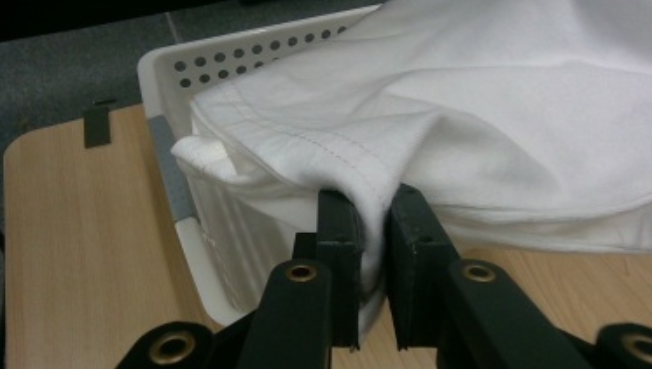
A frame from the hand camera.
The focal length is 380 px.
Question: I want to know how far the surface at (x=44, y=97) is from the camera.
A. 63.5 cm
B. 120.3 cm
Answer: B

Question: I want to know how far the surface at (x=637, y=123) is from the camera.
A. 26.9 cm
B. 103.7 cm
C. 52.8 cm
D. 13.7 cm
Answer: D

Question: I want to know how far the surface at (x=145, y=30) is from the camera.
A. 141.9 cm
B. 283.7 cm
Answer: A

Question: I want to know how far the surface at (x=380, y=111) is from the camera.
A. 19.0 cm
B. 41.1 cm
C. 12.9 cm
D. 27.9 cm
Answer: C

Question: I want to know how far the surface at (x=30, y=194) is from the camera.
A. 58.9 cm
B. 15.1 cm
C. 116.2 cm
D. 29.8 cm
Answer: D

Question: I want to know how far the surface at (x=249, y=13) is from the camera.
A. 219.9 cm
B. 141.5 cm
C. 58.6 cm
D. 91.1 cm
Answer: B

